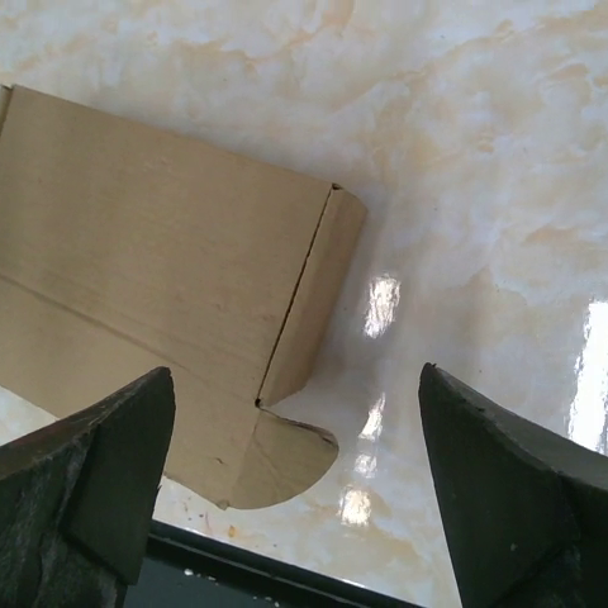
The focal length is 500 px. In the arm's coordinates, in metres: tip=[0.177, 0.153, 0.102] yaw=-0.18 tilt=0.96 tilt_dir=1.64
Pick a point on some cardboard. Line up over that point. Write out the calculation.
Cardboard: pixel (131, 247)
Spot straight below the gripper: (364, 359)
Offset right in the image ~ -0.091 m
Offset up in the image ~ 0.049 m
Image right, in the arm's axes = (cos(yaw), sin(yaw)) = (cos(-0.18), sin(-0.18)) = (0.984, -0.179)
Image up, in the arm's axes = (-sin(yaw), cos(yaw)) = (0.179, 0.984)
Move = offset right * image right + offset up * image up = -0.091 * (0.984, -0.179) + 0.049 * (0.179, 0.984) = (-0.081, 0.065) m
New position = tip + move = (0.177, 0.153) + (-0.081, 0.065) = (0.096, 0.218) m
Distance to move = sqrt((-0.081)**2 + 0.065**2) = 0.104 m
Already lined up (within 0.02 m)? 0.104 >= 0.02, so no
